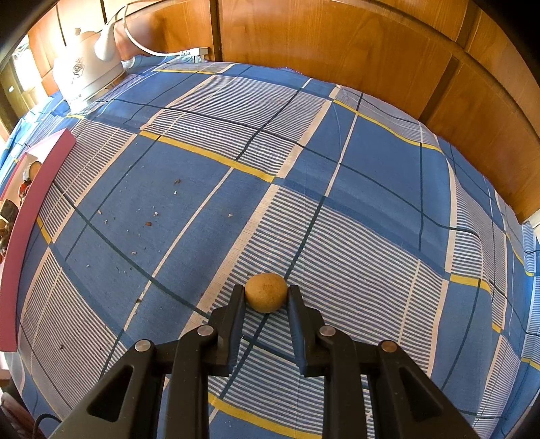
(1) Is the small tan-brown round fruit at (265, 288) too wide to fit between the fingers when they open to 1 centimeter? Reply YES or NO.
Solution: YES
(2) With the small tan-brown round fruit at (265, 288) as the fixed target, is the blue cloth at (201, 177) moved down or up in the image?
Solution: down
